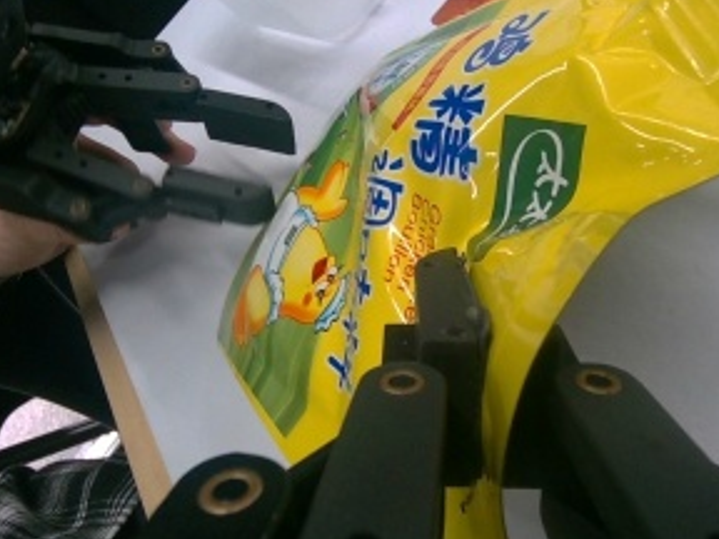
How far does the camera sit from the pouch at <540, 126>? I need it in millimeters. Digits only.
89

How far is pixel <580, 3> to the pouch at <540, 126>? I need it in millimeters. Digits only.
23

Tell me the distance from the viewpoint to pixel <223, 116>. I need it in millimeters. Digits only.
228

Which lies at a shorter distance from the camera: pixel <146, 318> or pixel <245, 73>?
pixel <146, 318>

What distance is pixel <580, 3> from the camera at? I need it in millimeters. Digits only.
90

